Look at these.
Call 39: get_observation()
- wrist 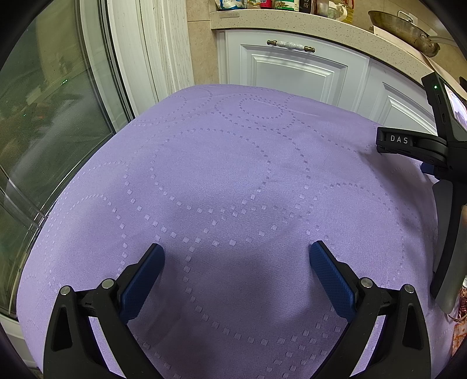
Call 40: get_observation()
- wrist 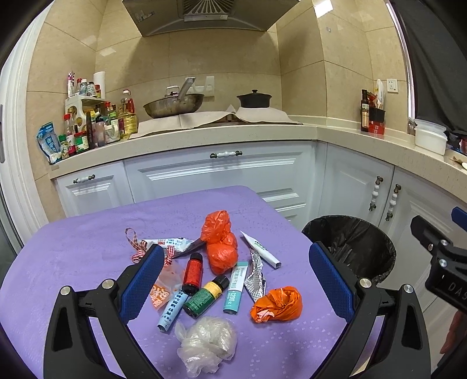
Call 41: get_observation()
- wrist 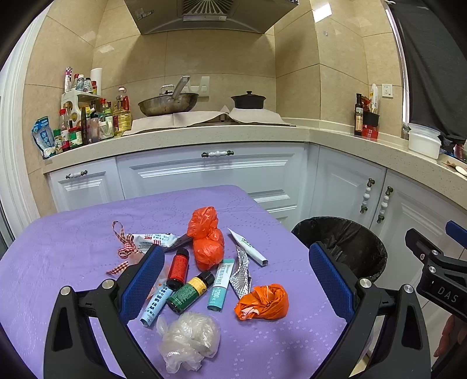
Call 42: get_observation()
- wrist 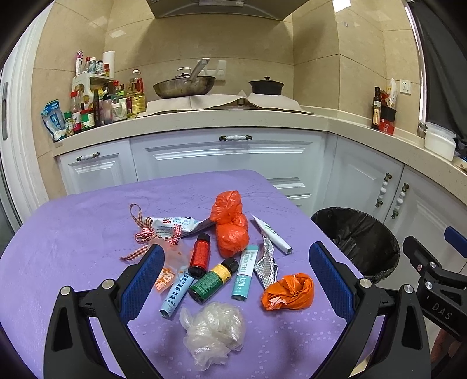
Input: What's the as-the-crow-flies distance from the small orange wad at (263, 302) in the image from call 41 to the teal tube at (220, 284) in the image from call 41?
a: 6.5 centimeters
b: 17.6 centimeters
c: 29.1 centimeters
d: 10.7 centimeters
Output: a: 6.5 centimeters
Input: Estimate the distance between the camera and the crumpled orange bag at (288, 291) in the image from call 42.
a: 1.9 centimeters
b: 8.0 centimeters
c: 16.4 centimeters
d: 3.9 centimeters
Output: c: 16.4 centimeters
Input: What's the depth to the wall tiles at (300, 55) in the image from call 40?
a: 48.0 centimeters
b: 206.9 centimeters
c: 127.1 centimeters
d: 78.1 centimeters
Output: d: 78.1 centimeters
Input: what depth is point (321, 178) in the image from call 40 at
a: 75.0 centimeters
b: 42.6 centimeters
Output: a: 75.0 centimeters
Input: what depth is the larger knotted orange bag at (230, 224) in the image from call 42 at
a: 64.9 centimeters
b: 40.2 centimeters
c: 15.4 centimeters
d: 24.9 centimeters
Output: d: 24.9 centimeters
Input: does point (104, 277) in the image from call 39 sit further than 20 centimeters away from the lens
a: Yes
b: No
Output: b: No
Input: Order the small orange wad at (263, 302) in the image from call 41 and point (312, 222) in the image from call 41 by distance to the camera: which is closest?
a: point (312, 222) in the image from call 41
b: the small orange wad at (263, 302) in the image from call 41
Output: b: the small orange wad at (263, 302) in the image from call 41
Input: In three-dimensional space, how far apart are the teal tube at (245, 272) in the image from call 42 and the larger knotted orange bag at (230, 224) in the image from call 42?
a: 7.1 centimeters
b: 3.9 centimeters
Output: a: 7.1 centimeters
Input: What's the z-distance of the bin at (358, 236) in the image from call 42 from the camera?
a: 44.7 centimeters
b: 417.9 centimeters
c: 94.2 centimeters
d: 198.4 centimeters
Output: a: 44.7 centimeters
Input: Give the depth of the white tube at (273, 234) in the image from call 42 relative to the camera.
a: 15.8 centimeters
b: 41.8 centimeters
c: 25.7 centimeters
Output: c: 25.7 centimeters
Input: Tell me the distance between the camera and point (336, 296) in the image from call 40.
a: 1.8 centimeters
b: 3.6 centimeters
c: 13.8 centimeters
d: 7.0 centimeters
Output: d: 7.0 centimeters
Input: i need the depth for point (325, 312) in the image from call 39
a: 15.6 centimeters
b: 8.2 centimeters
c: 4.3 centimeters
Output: b: 8.2 centimeters
